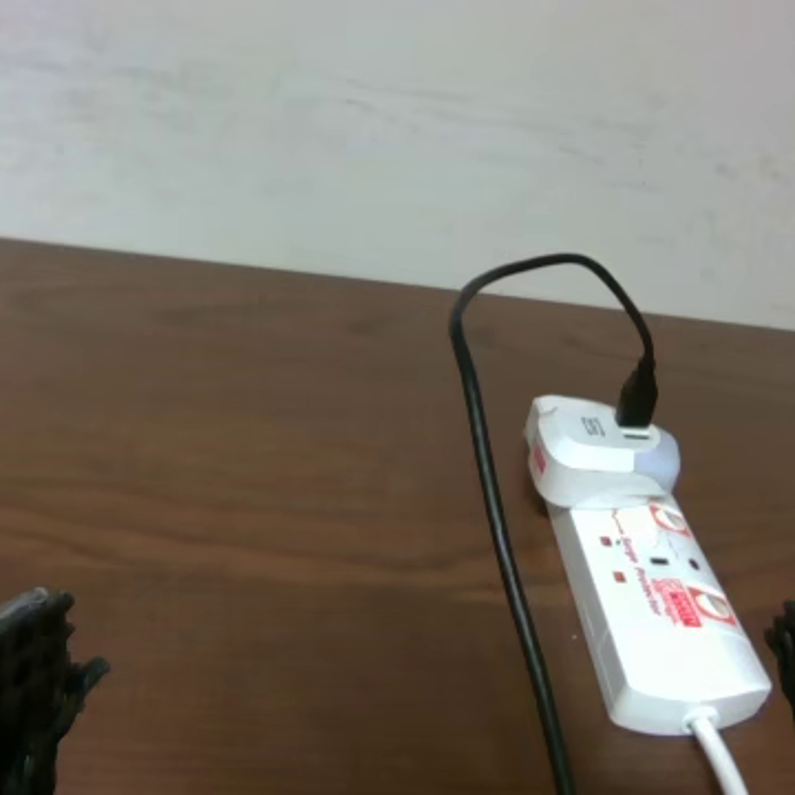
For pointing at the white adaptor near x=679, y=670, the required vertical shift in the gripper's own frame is down.
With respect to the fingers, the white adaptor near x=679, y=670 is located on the right.
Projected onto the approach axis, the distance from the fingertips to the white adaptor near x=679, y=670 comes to 0.134 metres.
